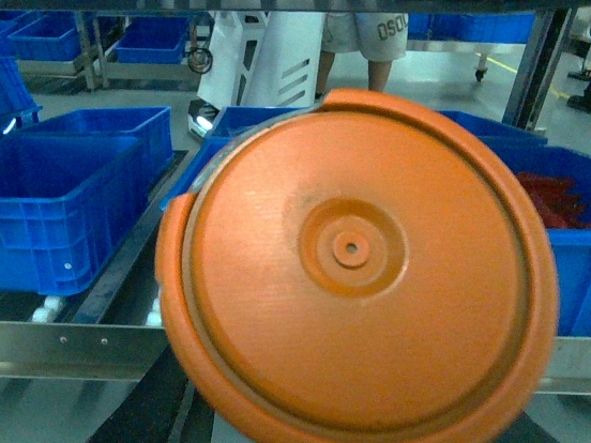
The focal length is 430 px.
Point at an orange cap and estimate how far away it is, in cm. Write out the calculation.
Position in the image: (357, 272)
Edge pixels: (222, 413), (508, 170)
Size in the image = √((508 − 222)² + (413 − 170)²) = 375 px
True size ≈ 6.0 cm
Depth = focal length × true size ÷ size in the image = 430 × 6.0 ÷ 375 = 6.9 cm
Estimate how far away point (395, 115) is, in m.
0.07
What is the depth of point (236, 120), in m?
1.36
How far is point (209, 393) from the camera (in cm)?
7.0
